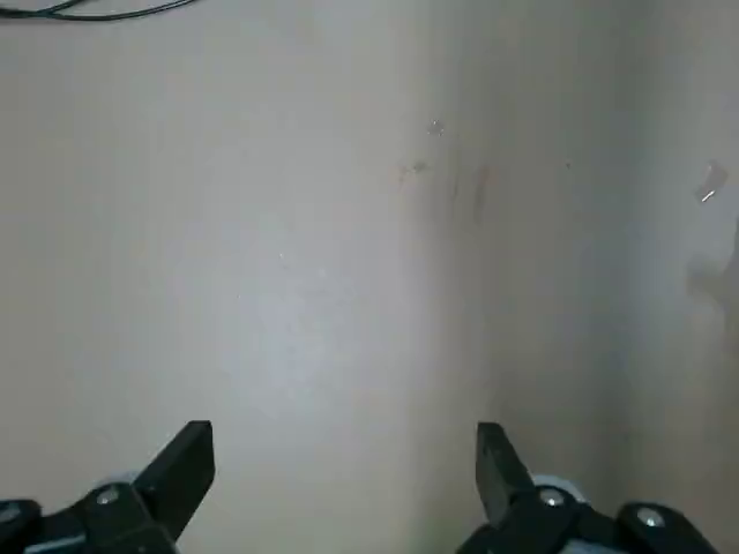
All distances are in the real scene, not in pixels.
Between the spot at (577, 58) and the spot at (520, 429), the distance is 501 mm.
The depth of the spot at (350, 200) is 587 mm.
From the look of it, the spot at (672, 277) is 600 mm from the camera.
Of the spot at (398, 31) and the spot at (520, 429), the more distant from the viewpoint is the spot at (520, 429).
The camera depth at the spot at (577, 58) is 555 mm.
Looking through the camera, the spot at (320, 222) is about 592 mm away.
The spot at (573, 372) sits 624 mm from the camera.
